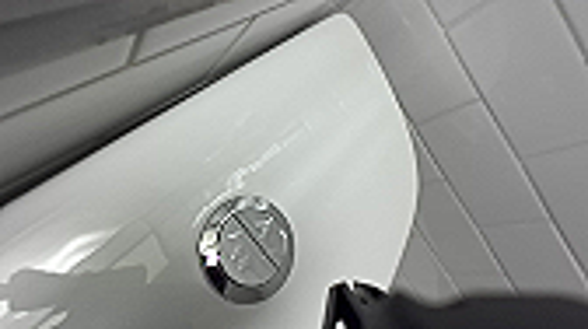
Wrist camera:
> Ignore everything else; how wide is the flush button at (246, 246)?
~5.6cm
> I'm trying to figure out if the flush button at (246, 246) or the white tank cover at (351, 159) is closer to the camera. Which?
The flush button
